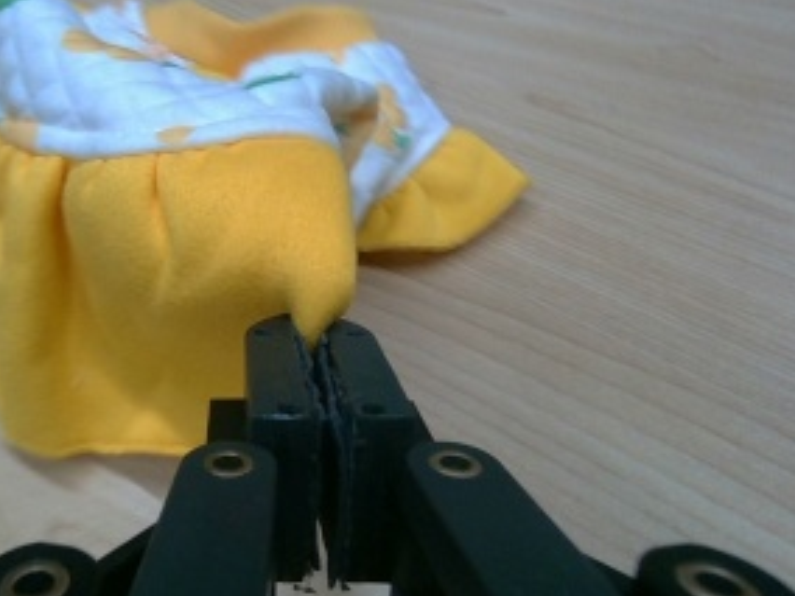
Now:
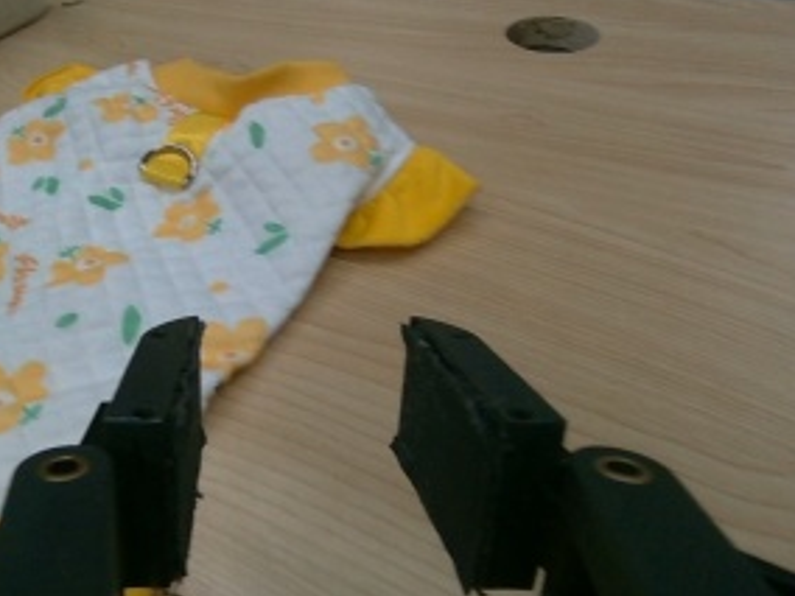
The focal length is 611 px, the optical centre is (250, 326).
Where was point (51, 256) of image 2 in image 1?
hidden
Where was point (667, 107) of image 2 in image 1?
out of view
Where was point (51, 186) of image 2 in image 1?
hidden
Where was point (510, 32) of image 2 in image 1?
out of view
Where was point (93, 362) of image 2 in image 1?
hidden
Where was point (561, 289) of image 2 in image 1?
[728, 265]
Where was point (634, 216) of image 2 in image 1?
out of view
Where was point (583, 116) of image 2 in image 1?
[773, 50]
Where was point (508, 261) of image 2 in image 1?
[662, 226]
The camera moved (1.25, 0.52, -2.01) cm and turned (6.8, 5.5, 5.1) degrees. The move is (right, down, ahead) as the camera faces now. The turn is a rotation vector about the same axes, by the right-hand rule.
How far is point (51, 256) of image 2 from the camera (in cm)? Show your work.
In image 1: hidden, so can't triangulate
Depth by eye ≈ 23.0 cm
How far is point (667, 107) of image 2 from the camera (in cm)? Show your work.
In image 1: out of view, so can't triangulate
Depth by eye ≈ 27.7 cm
